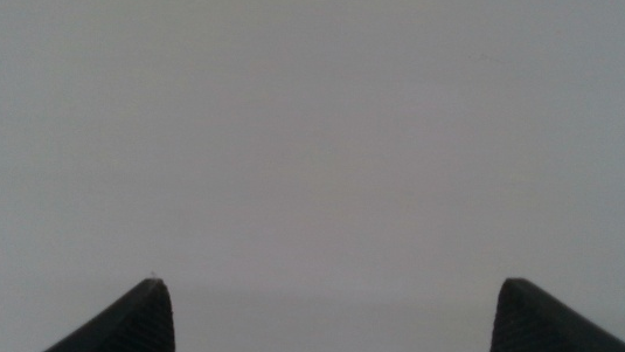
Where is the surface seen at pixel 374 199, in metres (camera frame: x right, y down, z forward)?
(0.051, 0.019, 0.436)

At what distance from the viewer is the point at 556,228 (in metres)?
0.44

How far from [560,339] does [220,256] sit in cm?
37.1

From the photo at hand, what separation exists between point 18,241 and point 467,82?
0.41 metres

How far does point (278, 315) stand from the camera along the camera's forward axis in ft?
1.44

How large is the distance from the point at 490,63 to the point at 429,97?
0.06 metres

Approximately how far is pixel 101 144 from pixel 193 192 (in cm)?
9.2

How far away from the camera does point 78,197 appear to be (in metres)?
0.45

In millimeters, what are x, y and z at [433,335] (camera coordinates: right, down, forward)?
(100, 131, 437)

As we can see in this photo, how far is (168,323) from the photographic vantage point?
11.3 centimetres

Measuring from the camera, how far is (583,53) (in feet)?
1.45

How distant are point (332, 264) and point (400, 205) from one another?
0.244ft

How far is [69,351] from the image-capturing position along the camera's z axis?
8.9 centimetres

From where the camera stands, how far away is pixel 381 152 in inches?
17.28

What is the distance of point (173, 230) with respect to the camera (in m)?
0.45

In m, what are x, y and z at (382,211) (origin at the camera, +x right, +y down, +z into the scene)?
(0.058, 0.029, 0.436)

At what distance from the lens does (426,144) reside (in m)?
0.44

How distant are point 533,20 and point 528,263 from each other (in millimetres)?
201
